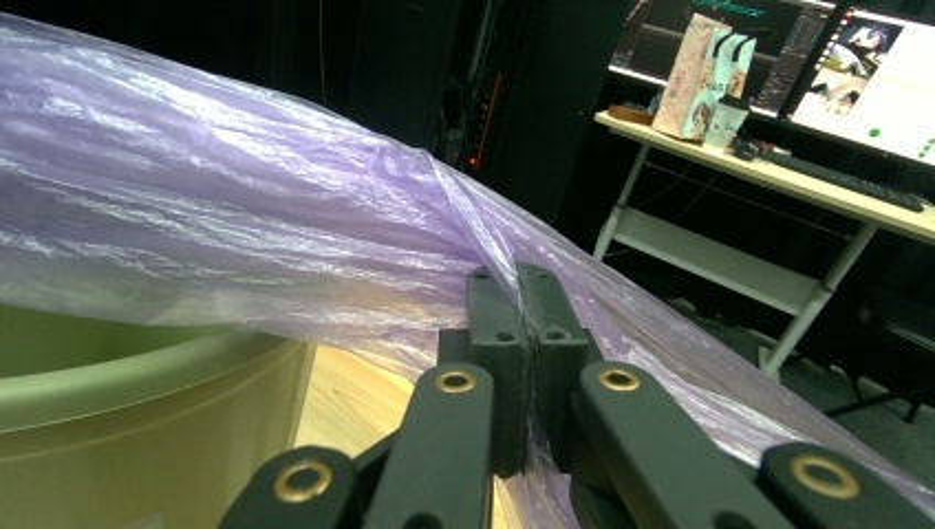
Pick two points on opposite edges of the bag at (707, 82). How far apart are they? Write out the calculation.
True span ≈ 20.5 cm
Endpoints: (673, 71), (740, 94)
Span in the image = √((740 − 673)² + (94 − 71)²) = 71 px
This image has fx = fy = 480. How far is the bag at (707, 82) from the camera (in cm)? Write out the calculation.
Distance = focal length × true span / span in the image = 480 × 20.5 / 71 = 138.6 cm
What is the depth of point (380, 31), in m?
1.520
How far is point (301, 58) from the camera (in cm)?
148.5
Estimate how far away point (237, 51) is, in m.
1.399
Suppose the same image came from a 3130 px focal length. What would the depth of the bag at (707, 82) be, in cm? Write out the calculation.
Distance = focal length × true span / span in the image = 3130 × 20.5 / 71 = 903.7 cm
